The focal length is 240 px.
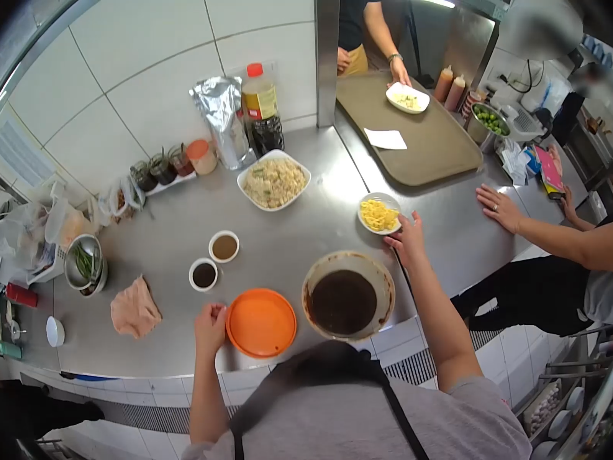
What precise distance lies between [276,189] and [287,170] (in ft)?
0.20

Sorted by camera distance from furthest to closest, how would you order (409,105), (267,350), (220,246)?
(409,105), (220,246), (267,350)

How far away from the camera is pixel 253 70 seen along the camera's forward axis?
41.6cm

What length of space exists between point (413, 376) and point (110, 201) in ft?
5.47

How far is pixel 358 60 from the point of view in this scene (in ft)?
2.70

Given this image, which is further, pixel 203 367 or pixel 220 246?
pixel 220 246

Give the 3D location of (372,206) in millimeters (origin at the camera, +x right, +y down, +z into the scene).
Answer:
(157, -57, 543)

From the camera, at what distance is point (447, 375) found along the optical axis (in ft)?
0.88

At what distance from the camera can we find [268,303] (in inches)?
18.15

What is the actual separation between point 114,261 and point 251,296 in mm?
536

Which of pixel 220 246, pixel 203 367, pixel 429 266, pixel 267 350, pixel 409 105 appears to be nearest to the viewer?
pixel 203 367

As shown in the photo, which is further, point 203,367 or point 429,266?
point 429,266

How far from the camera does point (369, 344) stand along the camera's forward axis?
1.29 meters

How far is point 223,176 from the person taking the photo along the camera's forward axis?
0.63 m

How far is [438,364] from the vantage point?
1.001 ft

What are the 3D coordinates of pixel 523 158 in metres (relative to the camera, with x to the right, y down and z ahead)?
(0.806, -0.267, 0.564)

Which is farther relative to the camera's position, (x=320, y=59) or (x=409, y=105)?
(x=409, y=105)

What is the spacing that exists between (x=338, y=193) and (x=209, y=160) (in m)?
0.37

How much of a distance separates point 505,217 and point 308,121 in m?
0.68

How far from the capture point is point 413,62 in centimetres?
149.3

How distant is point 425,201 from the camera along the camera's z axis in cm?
57.6

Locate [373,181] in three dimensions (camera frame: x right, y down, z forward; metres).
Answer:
(0.177, -0.129, 0.601)

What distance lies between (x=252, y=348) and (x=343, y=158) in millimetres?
541
